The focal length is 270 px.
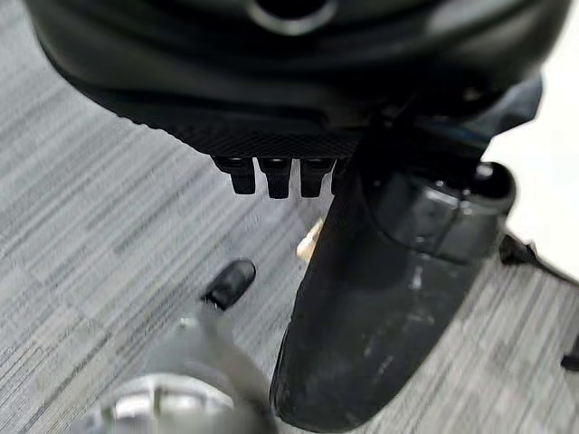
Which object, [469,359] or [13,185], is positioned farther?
[469,359]

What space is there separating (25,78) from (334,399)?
892 millimetres

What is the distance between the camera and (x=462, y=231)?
0.148 ft

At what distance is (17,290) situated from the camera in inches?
20.55

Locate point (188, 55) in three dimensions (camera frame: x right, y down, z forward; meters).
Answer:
(-0.019, -0.029, 0.046)

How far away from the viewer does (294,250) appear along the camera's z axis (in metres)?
0.656

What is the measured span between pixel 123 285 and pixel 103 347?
4.87 inches

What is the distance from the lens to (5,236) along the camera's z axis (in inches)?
20.85

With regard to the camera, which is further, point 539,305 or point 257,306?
point 539,305

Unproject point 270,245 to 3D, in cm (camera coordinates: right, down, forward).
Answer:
(-7.9, 3.9, 64.4)

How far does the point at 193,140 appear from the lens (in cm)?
7.6

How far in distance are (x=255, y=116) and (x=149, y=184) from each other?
2.104 ft

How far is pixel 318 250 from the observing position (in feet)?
0.217

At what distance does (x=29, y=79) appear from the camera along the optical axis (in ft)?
1.932

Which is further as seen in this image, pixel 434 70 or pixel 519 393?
pixel 519 393

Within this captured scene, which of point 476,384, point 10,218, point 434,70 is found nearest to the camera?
point 434,70

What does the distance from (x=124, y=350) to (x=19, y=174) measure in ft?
1.381

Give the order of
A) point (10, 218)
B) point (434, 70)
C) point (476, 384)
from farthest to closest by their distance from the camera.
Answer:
point (476, 384)
point (10, 218)
point (434, 70)

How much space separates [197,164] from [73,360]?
0.464 metres

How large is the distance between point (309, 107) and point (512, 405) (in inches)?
40.04

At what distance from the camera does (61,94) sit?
59.9cm

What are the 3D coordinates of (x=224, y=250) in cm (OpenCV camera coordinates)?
(-17.9, 4.7, 61.7)

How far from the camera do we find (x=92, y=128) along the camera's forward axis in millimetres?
599
